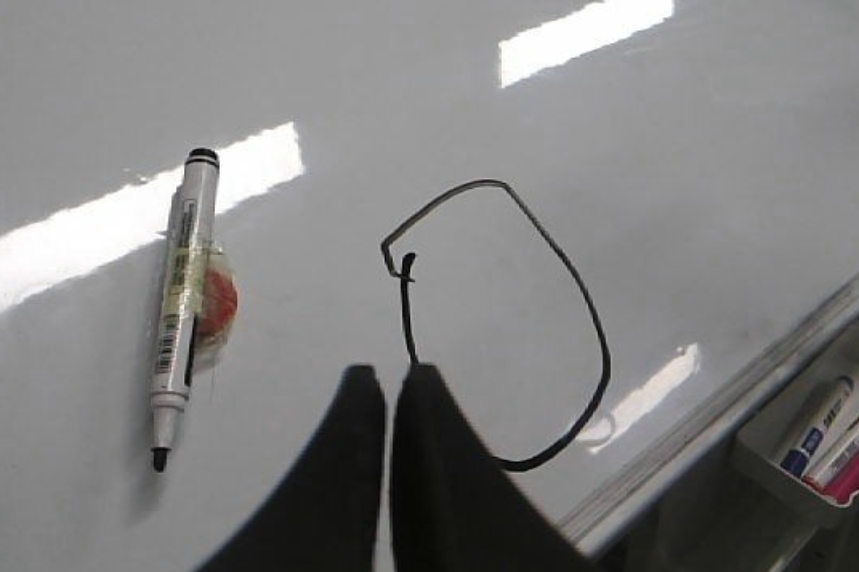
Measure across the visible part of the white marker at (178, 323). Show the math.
True span ~ 13.6 cm
Endpoints: (162, 470), (199, 149)
Span in the image = sqrt((199 - 162)**2 + (470 - 149)**2) = 323 px
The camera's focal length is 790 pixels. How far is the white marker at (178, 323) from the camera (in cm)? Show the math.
Depth = focal length * true span / span in the image = 790 * 13.6 / 323 = 33.3 cm
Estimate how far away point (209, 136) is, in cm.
38.2
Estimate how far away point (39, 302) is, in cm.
31.4
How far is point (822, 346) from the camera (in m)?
0.48
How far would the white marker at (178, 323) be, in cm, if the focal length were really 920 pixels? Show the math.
Depth = focal length * true span / span in the image = 920 * 13.6 / 323 = 38.7 cm
